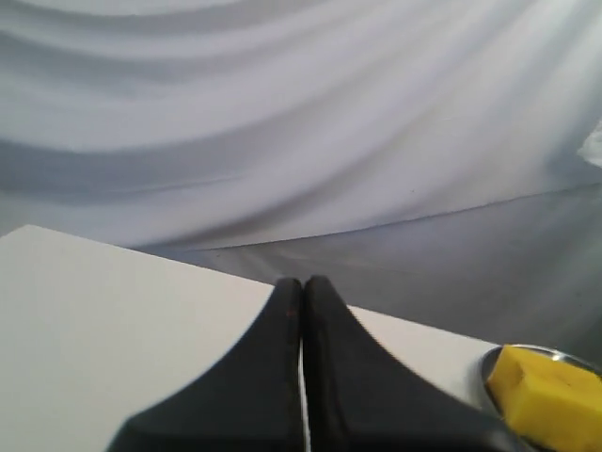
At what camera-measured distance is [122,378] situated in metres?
0.513

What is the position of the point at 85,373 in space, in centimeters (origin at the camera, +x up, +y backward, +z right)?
(-18.3, -51.0, -23.3)

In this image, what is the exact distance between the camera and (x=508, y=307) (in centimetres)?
131.8

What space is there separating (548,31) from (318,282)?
3.842 feet

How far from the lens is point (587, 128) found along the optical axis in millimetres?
1151

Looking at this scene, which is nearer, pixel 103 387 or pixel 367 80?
pixel 103 387

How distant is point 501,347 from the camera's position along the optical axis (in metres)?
0.712

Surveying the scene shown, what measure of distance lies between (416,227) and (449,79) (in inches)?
15.48

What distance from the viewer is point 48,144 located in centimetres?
104.6

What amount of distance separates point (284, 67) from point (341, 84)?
5.45 inches

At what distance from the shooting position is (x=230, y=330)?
2.064ft

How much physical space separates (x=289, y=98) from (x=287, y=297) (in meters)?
1.007

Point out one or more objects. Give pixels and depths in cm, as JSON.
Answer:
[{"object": "sponge", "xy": [550, 395], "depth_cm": 51.7}]

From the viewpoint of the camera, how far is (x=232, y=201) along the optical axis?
118.0cm

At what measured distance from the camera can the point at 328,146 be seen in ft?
3.729

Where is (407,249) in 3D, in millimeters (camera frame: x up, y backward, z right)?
(-121, -1281, 300)

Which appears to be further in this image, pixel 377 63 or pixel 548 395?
pixel 377 63
